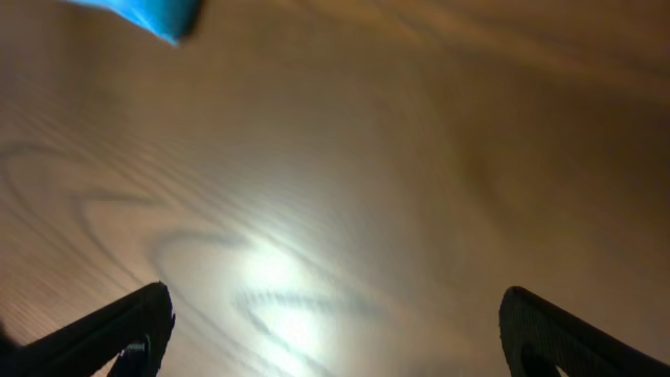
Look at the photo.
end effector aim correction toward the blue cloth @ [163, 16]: 5.2 in left, then 3.3 in up
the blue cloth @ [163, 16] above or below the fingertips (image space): above
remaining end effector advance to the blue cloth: 8.7 in
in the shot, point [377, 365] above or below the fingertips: below
